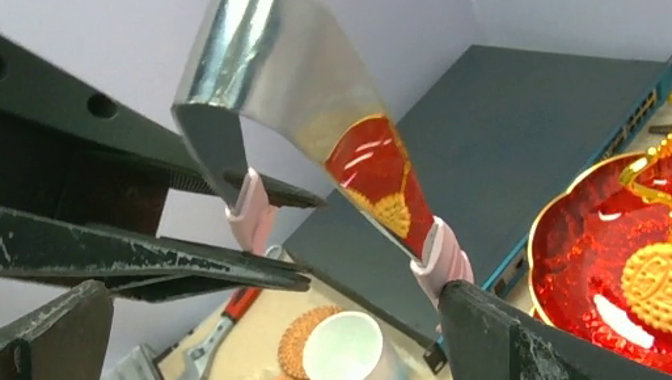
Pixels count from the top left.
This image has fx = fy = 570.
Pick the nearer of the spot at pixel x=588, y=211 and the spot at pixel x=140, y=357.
the spot at pixel x=588, y=211
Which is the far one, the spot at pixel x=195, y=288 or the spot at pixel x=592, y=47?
the spot at pixel x=592, y=47
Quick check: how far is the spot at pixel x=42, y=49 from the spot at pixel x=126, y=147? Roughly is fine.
approximately 53 centimeters
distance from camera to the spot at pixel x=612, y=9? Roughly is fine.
approximately 75 centimeters
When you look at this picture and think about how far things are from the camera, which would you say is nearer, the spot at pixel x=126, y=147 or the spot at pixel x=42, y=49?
the spot at pixel x=126, y=147
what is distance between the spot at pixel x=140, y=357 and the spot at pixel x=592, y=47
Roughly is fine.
approximately 76 centimeters
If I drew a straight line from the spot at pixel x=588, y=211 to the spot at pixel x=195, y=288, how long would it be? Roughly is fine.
approximately 26 centimeters
